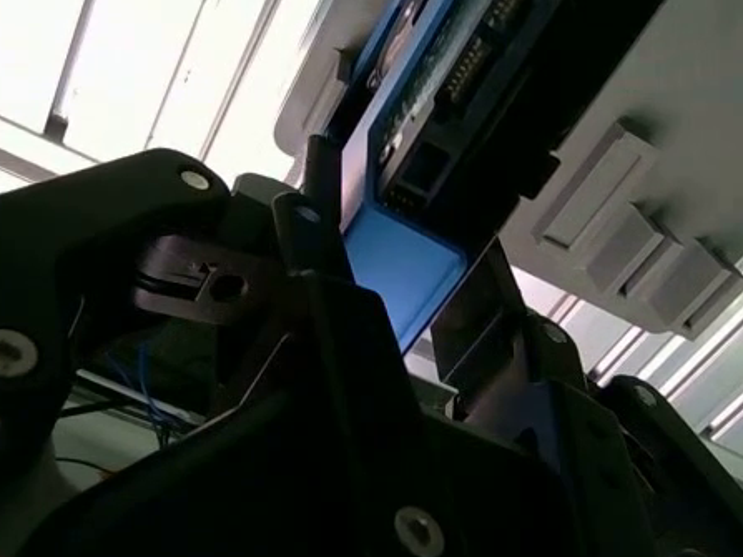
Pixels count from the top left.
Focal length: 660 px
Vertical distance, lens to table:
10.0 in
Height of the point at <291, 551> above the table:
8.5 in
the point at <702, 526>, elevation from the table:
7.6 in
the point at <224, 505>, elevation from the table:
8.4 in
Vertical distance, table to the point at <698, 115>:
0.0 in
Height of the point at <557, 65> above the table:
5.9 in
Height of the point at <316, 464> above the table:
8.1 in
